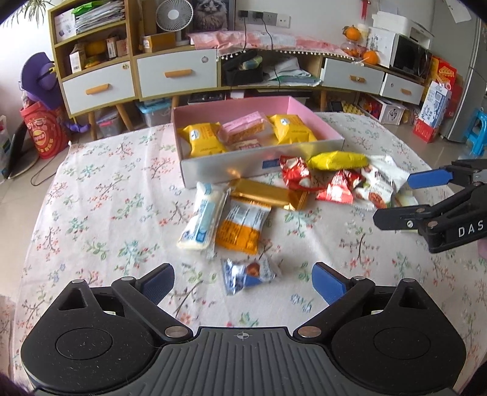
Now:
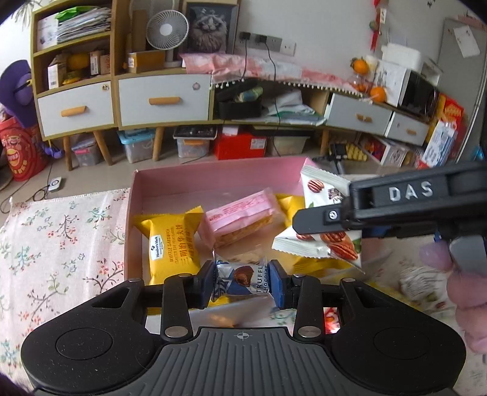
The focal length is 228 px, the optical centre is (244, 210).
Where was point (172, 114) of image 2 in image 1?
[185, 84]
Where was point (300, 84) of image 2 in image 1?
[295, 52]
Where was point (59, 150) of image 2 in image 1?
[84, 125]
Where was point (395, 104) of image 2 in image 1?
[387, 66]
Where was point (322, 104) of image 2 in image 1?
[317, 68]
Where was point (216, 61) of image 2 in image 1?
[220, 37]
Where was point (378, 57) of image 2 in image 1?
[369, 24]
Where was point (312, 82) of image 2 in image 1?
[305, 49]
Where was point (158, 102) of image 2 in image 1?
[172, 75]
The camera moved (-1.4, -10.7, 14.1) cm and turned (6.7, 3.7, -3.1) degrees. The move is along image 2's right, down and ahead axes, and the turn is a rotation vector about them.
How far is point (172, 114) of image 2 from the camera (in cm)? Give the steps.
Match in image 1: (185, 84)
Lens distortion: too large to triangulate
Depth by eye ≈ 82.0 cm
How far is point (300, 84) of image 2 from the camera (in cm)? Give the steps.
Match in image 1: (295, 52)
Lens distortion: too large to triangulate
Depth by eye ≈ 87.6 cm
